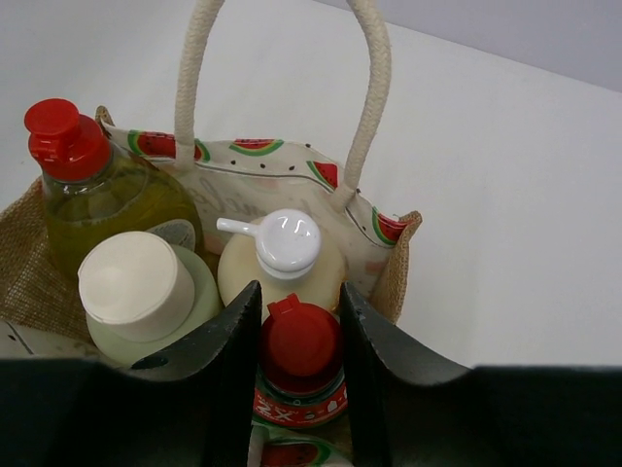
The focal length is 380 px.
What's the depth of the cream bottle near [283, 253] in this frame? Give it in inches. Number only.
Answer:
6.7
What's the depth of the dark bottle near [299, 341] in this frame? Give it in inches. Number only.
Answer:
4.6
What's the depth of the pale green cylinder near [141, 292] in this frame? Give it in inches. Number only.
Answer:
6.7
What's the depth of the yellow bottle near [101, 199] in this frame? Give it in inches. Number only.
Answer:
7.1
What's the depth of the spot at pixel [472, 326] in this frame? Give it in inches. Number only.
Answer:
13.3
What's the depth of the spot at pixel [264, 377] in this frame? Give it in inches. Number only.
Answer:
5.1
